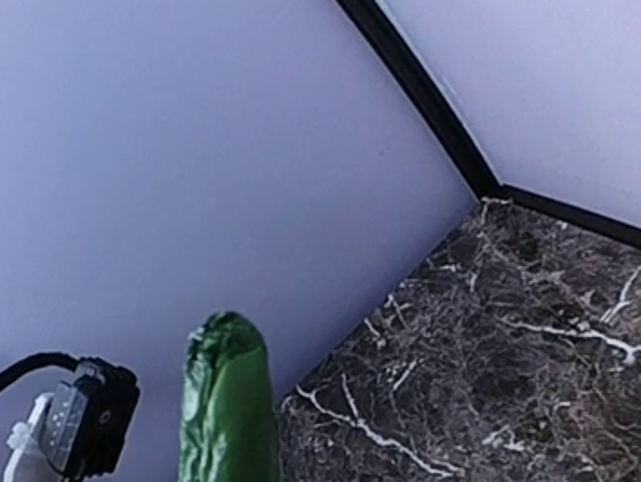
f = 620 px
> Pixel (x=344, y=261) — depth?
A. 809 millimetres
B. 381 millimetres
A
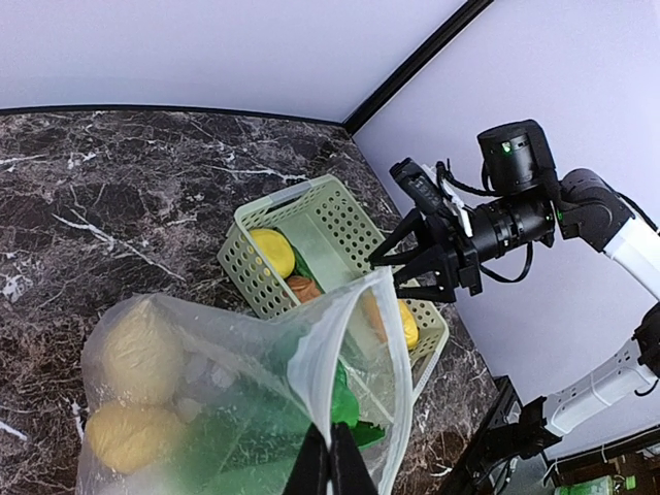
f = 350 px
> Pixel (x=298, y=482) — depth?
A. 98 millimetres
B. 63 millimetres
B
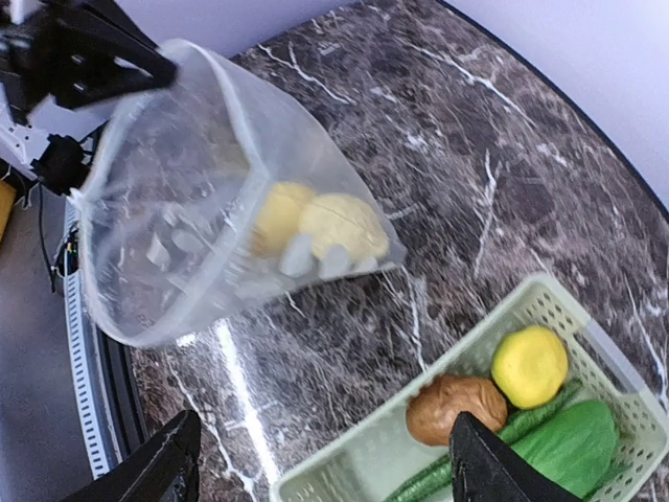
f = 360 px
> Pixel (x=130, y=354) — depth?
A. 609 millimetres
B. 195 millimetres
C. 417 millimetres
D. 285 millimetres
C
